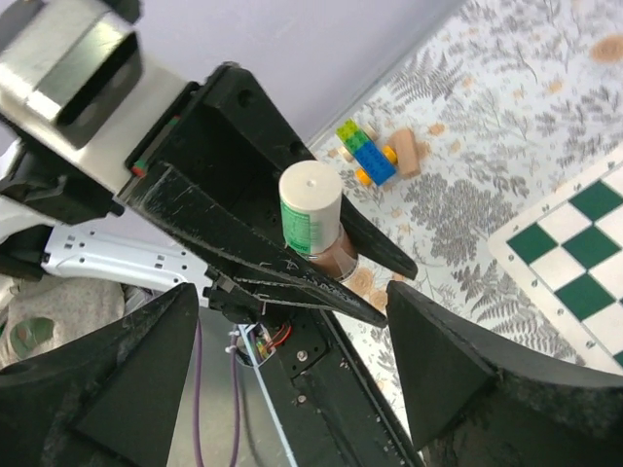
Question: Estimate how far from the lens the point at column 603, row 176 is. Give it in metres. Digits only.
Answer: 0.450

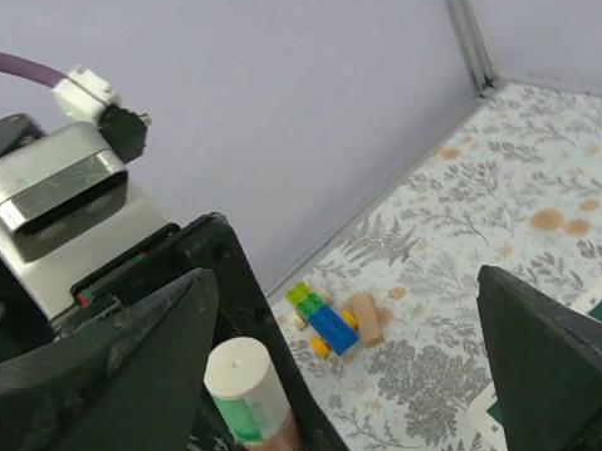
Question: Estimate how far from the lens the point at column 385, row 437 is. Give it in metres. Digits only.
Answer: 0.565

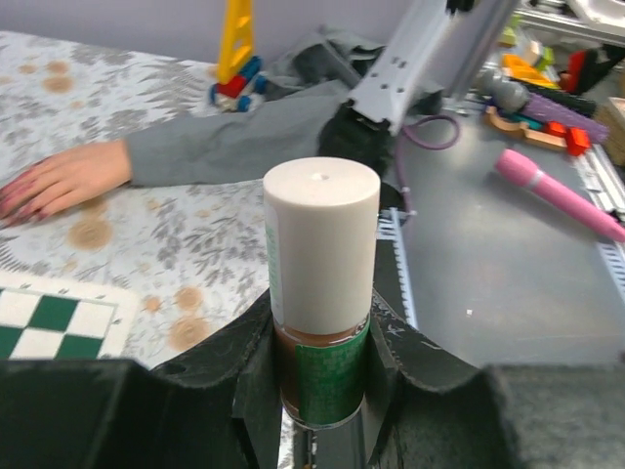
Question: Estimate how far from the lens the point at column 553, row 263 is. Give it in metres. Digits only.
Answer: 0.598

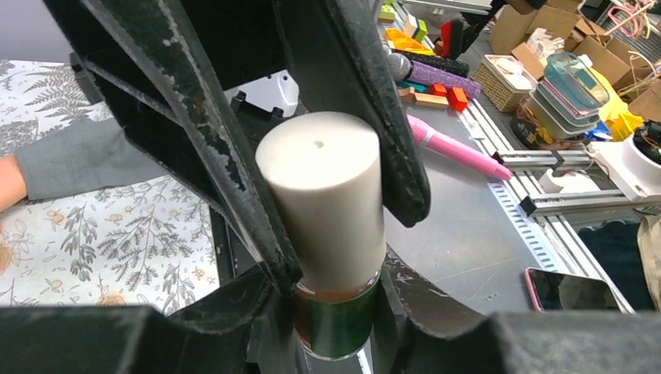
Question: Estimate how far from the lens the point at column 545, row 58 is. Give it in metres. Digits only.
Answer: 2.601

